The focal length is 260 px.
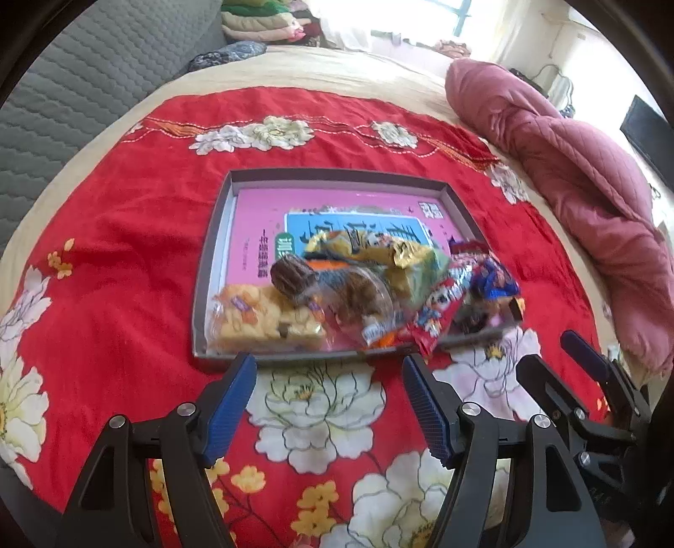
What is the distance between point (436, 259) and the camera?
21.7 cm

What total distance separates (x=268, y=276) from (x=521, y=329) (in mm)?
289

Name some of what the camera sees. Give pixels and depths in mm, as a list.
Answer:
- red packet (438, 308): 177 mm
- gold wrapper (379, 253): 214 mm
- shallow grey tray (337, 176): 311 mm
- red cloth (127, 253): 218 mm

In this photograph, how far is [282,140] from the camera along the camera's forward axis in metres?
0.371

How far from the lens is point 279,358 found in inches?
6.73

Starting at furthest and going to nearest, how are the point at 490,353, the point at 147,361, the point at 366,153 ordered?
the point at 366,153 → the point at 490,353 → the point at 147,361

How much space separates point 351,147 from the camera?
1.239 ft

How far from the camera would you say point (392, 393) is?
19.6cm

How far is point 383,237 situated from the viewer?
0.217m

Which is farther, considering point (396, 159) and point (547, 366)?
point (396, 159)

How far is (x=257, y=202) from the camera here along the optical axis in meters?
0.288

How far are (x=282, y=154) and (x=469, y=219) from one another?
0.284m

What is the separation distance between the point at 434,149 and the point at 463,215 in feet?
0.706

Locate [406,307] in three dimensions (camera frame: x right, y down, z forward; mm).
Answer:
(65, 16, 218)

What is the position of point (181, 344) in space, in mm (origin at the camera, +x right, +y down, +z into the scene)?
(-125, 46, 187)

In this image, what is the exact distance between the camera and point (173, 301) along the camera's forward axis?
206 millimetres

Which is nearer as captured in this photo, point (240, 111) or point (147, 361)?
point (147, 361)

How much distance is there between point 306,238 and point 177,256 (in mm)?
136
